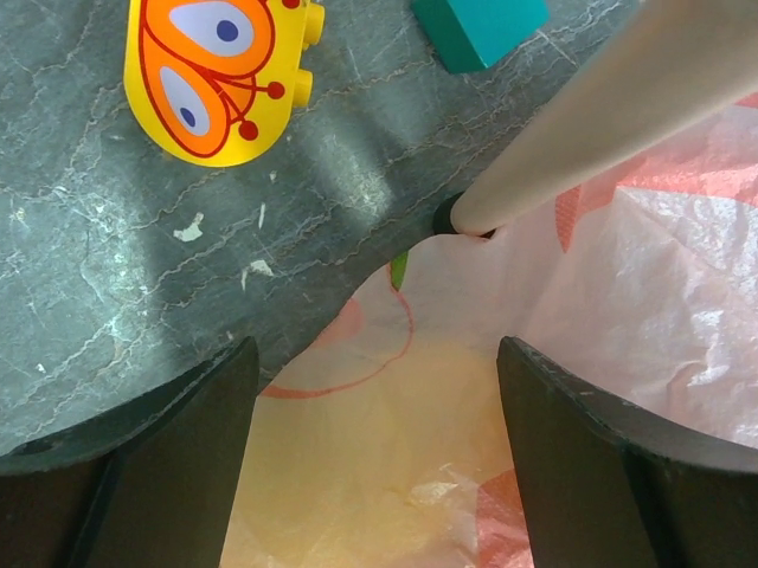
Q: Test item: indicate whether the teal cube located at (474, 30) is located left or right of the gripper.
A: Right
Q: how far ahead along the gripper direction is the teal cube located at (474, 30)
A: 64 millimeters
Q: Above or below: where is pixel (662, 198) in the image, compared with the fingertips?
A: Above
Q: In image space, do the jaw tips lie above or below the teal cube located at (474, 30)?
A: Below
